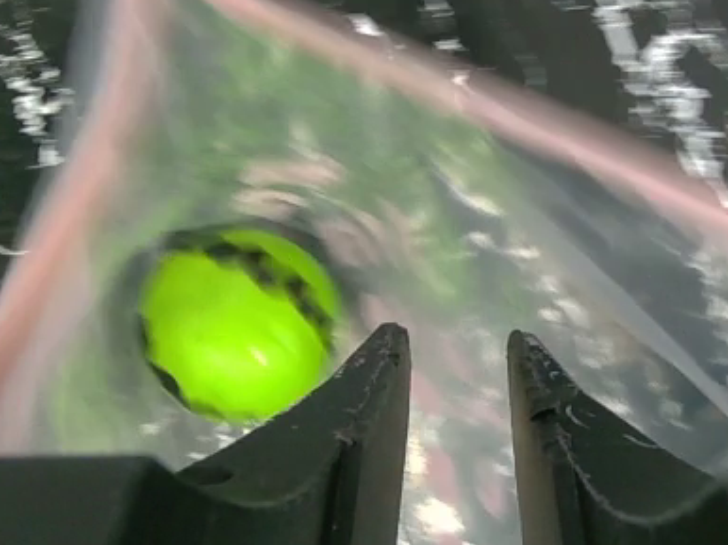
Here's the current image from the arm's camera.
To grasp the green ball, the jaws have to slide left.
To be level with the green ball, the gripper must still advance 9.1 centimetres.
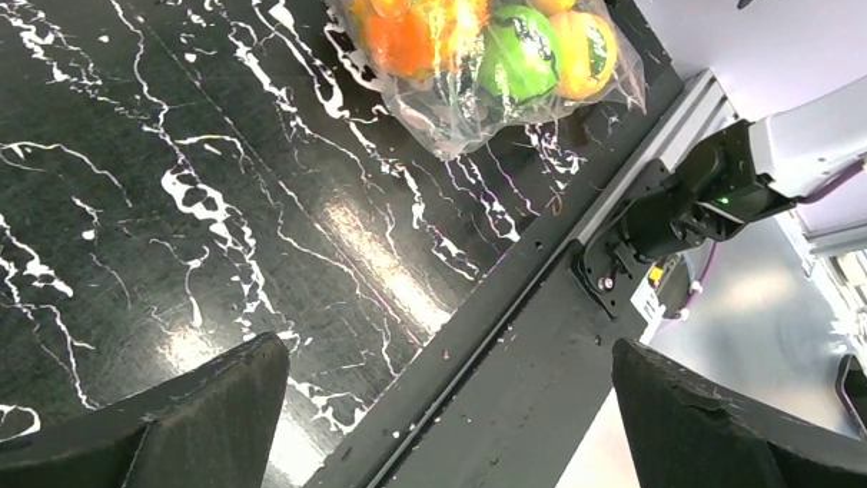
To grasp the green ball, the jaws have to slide right.
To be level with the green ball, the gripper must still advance 30.7 centimetres.
